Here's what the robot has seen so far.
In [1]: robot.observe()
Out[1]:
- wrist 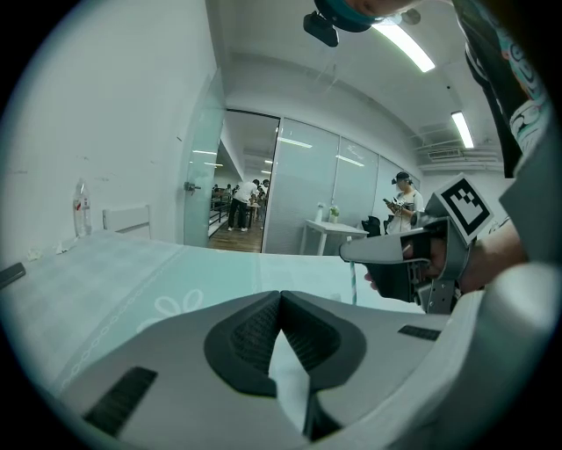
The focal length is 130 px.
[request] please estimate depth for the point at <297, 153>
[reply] I'd estimate 1.93 m.
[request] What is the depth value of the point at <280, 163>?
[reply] 1.91 m from the camera.
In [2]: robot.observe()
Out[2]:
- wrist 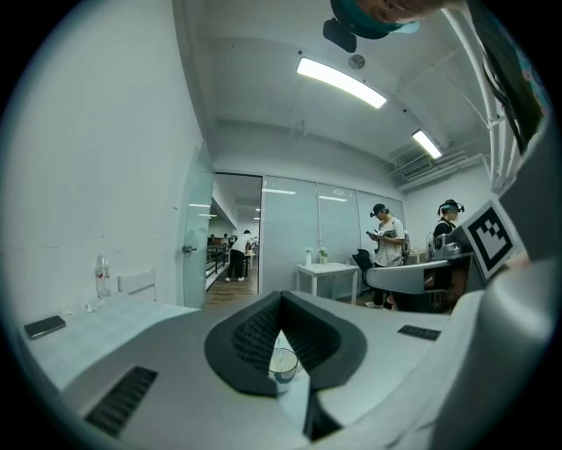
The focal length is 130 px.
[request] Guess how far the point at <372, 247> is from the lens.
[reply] About 2.71 m.
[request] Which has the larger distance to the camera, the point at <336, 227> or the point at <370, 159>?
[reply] The point at <370, 159>, it's more distant.
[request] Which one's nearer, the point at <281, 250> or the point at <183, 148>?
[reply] The point at <183, 148> sits closer.
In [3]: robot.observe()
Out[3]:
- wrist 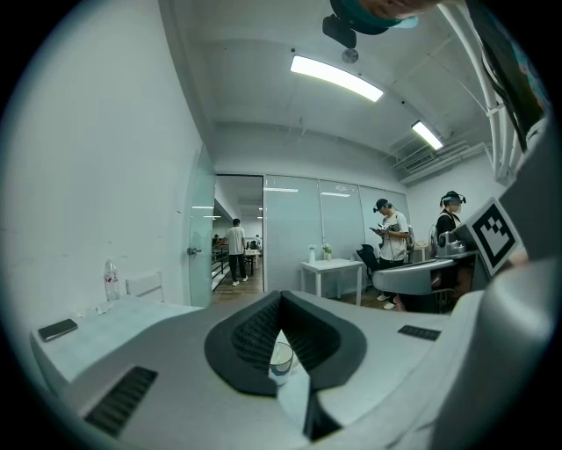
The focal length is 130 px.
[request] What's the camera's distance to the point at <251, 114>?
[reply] Roughly 1.99 m.
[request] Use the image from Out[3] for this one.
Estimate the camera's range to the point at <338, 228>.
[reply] Roughly 2.48 m from the viewpoint.
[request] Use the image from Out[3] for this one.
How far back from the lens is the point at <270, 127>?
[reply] Approximately 2.40 m.
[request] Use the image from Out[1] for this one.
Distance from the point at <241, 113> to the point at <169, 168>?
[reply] They're about 1.70 m apart.
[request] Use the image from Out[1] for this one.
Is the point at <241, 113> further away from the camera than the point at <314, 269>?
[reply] yes
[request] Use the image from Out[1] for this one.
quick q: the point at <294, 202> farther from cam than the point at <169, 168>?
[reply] yes
